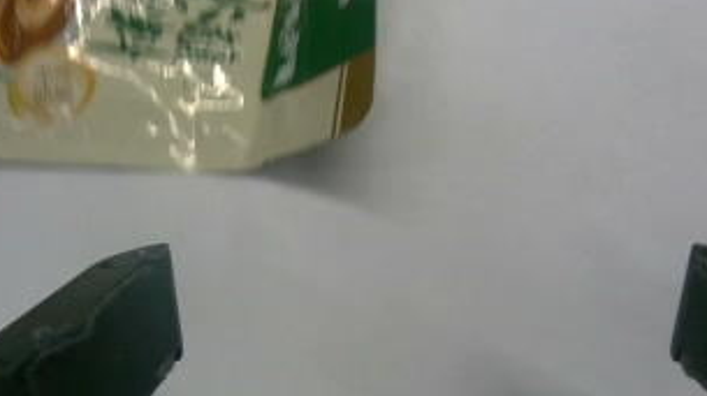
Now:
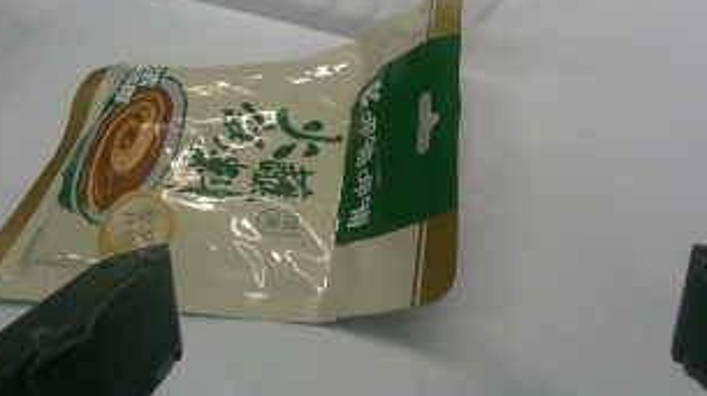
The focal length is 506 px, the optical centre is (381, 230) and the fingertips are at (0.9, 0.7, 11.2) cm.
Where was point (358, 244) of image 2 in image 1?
[284, 99]
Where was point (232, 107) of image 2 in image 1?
out of view
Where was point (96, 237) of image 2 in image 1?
[5, 93]
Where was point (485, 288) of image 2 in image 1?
[406, 141]
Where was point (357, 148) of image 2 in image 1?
[284, 14]
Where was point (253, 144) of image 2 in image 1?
[176, 3]
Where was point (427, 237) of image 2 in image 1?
[348, 74]
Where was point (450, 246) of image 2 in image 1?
[368, 77]
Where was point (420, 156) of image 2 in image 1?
[343, 8]
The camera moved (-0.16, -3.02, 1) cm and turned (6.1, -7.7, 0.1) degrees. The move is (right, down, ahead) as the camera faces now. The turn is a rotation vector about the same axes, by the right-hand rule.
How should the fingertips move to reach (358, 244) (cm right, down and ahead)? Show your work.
Match in image 1: (284, 99)
Lens distortion: small
Corrected for the turn = (284, 99) rotated by (-6.1, 7.7, -0.1) degrees = (354, 157)
Disparity in y = 157 − 244 = -87 px
Pixels from centre = 157 − 230 = -73 px
Depth = (focal length × move down − pixels from centre × move ahead) / disparity = (506 × (-3.02) − (-73) × 1) / (-87) = (-1528.12 − (-73)) / (-87) = -1455.12 / (-87) = 16.7 cm
Right of the camera = (x − centre x) × depth / focal length = (358 − 381) × 16.7 / 506 = -0.8 cm
Down from the camera = (y − centre y) × depth / focal length = (244 − 230) × 16.7 / 506 = 0.5 cm
Offset = (right, down, depth) − fingertips = (-0.8, 0.5, 16.7) − (0.9, 0.7, 11.2) = (-1.7, -0.2, 5.5) cm
Between the fingers? no
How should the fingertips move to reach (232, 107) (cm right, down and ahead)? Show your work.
Match in image 1: out of view, so can't triangulate
Depth by eye ≈ 20.1 cm
Right of the camera = (x − centre x) × depth / focal length = (232 − 381) × 20.1 / 506 = -5.9 cm
Down from the camera = (y − centre y) × depth / focal length = (107 − 230) × 20.1 / 506 = -4.9 cm
Offset = (right, down, depth) − fingertips = (-5.9, -4.9, 20.1) − (0.9, 0.7, 11.2) = (-6.8, -5.6, 8.9) cm
Between the fingers? no
